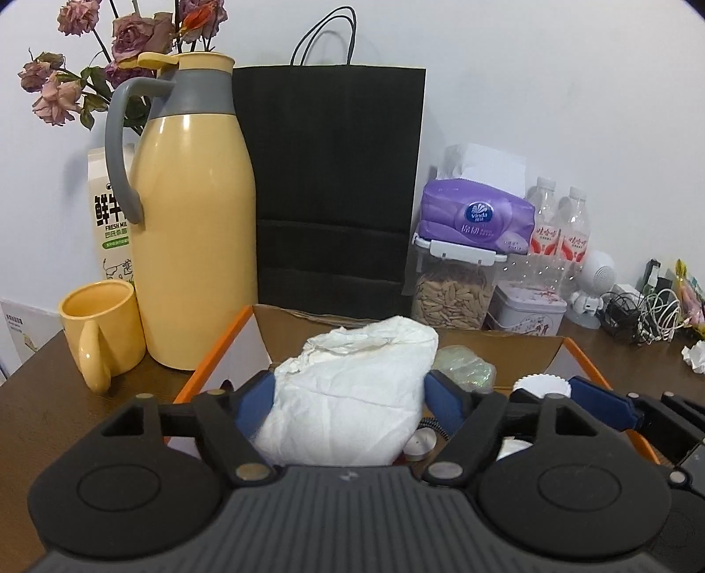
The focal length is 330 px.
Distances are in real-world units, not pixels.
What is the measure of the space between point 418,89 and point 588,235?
0.37 metres

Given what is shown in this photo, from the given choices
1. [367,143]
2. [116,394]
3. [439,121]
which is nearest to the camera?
[116,394]

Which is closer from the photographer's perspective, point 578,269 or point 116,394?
point 116,394

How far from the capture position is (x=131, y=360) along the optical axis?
29.4 cm

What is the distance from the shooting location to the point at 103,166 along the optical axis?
0.31 metres

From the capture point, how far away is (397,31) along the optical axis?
376 mm

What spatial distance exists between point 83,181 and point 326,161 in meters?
0.54

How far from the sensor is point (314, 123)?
35.3 centimetres

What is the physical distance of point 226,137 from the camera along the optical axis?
264 mm

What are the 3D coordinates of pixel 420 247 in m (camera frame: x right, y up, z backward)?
(0.083, 0.057, -0.382)

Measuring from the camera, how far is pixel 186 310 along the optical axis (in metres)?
0.29

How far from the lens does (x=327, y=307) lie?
1.433 ft

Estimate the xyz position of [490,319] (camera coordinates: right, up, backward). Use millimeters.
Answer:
(200, -35, -439)

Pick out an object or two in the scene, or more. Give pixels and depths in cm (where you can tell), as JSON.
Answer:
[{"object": "purple tissue pack", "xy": [476, 220], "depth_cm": 35.1}, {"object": "yellow thermos", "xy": [194, 220], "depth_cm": 26.0}, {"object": "clear wrapped ball", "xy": [463, 366]}, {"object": "crumpled white cloth", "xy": [348, 406], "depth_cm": 13.3}, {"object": "yellow mug", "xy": [102, 326], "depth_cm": 25.3}, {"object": "seed container", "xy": [454, 295], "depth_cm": 39.7}]

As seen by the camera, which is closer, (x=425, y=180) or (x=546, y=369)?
(x=546, y=369)

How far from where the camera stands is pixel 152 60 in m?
0.19

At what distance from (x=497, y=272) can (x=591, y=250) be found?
0.30 m

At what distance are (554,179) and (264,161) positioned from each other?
45.6cm
